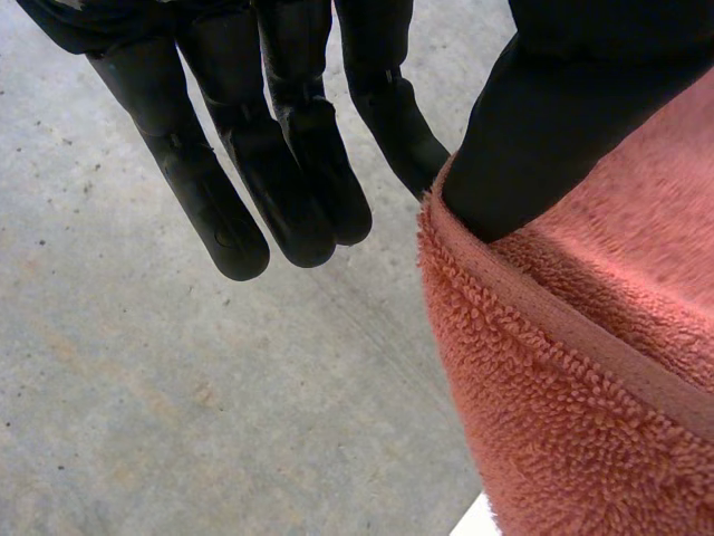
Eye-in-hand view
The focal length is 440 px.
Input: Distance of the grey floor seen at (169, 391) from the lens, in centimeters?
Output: 63.8 cm.
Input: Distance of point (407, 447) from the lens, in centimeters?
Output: 67.9 cm.
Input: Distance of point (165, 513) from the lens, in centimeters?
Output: 60.1 cm.
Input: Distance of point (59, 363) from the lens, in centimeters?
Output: 62.0 cm.
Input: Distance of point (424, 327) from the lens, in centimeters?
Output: 72.9 cm.
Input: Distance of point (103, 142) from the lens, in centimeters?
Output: 70.4 cm.
